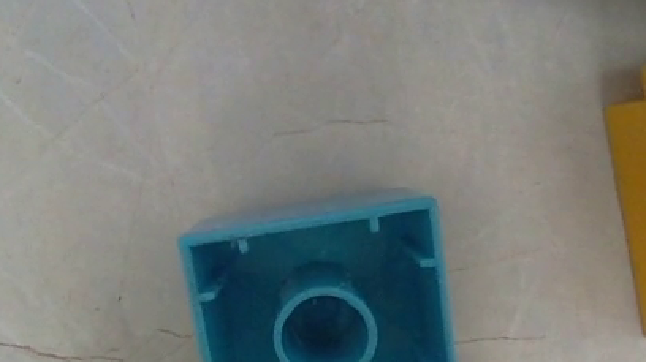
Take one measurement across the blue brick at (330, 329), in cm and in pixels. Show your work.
True span ≈ 3.1 cm
Edge pixels: (201, 348), (449, 313)
Span in the image = √((449 - 201)² + (348 - 313)²) = 250 px
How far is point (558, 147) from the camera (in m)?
0.10
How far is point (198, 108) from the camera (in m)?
0.10
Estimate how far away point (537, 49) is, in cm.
9.3
